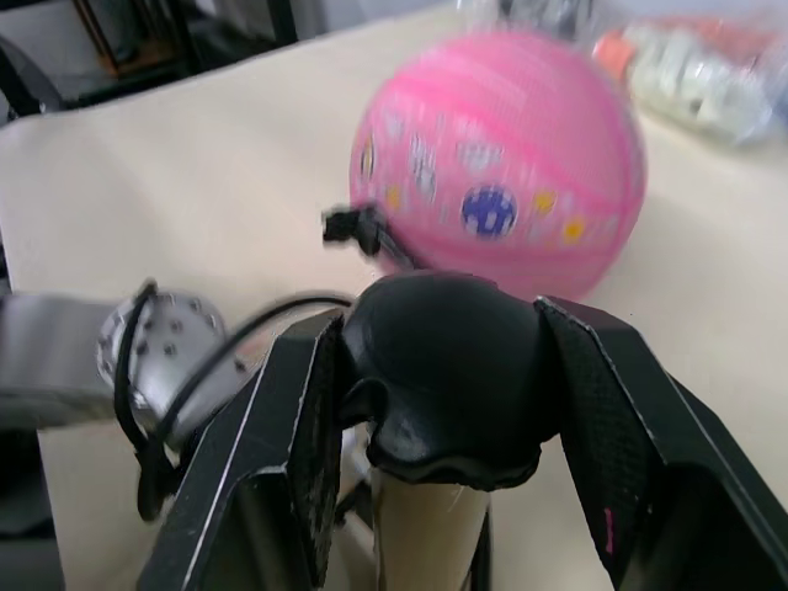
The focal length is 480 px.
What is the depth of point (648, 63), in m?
0.51
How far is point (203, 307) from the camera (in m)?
0.25
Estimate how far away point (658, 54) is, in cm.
50.6
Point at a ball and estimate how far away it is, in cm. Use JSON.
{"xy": [496, 156], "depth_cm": 23.4}
